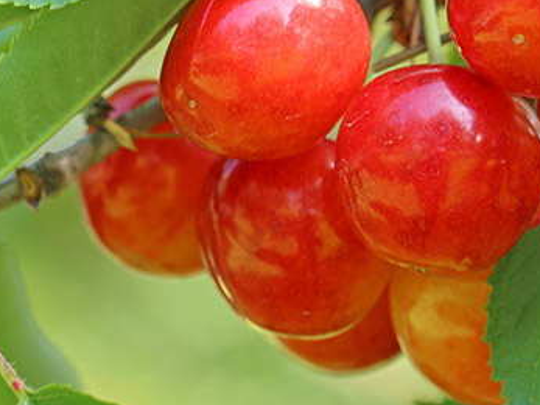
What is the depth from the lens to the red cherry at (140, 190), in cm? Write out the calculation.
Edges: (147, 80), (148, 273)
True size across the line of sight ≈ 2.2 cm
Apparent size = sqrt((148 - 147)^2 + (273 - 80)^2) = 193 px
Focal length ≈ 4250 px
Distance from the camera = focal length * true size / apparent size = 4250 * 2.2 / 193 = 48.4 cm
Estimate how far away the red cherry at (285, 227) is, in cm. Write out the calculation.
Edges: (240, 160), (321, 338)
True size across the line of sight ≈ 2.2 cm
Apparent size = sqrt((321 - 240)^2 + (338 - 160)^2) = 196 px
Distance from the camera = focal length * true size / apparent size = 4250 * 2.2 / 196 = 47.7 cm
